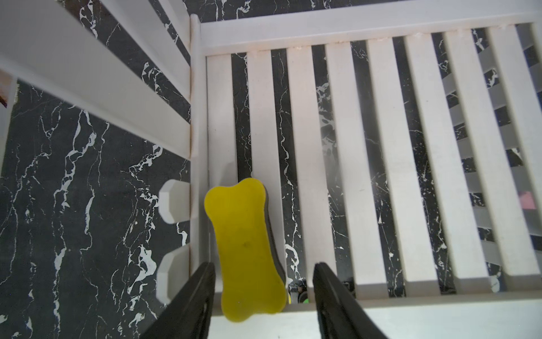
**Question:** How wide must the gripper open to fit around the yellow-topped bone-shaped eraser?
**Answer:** 0.032 m

